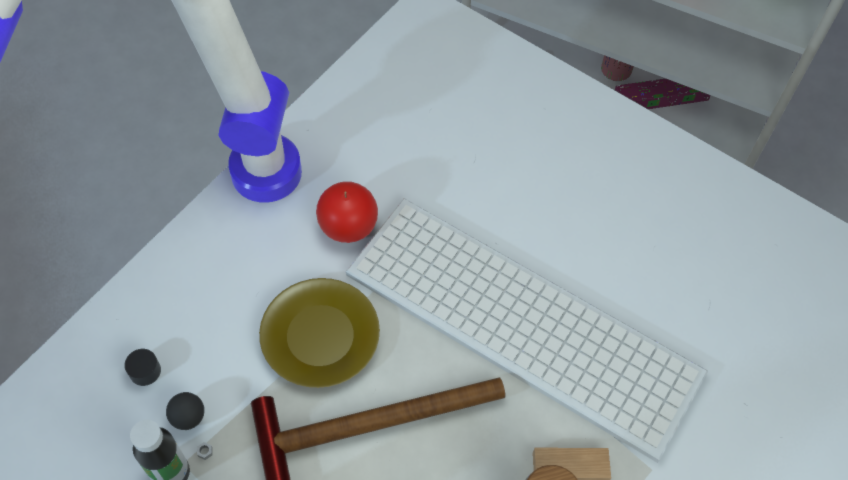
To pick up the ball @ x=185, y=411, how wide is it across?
0.04 meters.

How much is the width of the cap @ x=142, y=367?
0.04 meters.

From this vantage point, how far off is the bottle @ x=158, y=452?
1.02 meters.

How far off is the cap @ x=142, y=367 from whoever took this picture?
1.16 meters.

